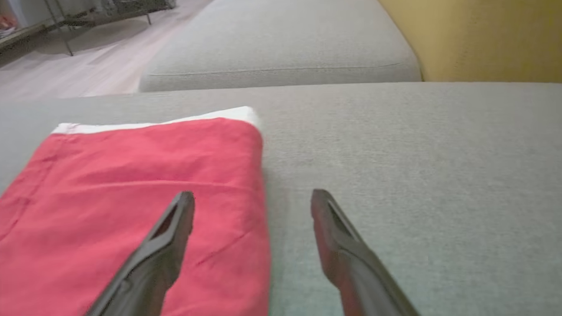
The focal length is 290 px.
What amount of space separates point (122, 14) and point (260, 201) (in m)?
2.972

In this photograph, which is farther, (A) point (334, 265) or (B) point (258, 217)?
(B) point (258, 217)

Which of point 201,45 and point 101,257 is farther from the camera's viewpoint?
point 201,45

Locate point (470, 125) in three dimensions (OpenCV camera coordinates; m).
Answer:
(0.169, -0.028, 0.280)

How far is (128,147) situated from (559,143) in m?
0.339

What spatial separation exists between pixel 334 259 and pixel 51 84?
6.546ft

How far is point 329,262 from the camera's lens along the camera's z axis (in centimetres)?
8.7

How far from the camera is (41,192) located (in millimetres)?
169

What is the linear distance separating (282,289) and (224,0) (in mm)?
968

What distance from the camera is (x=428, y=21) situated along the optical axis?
57.0 centimetres

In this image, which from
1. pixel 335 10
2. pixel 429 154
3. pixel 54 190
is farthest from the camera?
pixel 335 10

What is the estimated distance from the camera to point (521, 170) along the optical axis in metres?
0.229

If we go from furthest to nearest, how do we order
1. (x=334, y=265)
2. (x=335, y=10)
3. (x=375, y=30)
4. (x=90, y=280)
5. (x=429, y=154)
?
(x=335, y=10) > (x=375, y=30) > (x=429, y=154) > (x=90, y=280) > (x=334, y=265)

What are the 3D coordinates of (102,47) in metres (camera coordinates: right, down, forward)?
(-1.263, -0.791, 1.965)

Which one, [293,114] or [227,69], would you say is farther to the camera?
[227,69]

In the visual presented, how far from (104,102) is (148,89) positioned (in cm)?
20.4

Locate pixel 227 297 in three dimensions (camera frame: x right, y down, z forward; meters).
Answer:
(-0.024, 0.065, 0.129)

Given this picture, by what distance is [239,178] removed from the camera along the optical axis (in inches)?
6.62

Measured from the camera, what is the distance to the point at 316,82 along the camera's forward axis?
0.546m

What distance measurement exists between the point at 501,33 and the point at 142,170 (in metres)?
0.531

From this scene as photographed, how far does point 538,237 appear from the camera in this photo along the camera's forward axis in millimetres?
184

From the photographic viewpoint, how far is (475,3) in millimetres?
456

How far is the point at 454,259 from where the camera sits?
0.570 ft
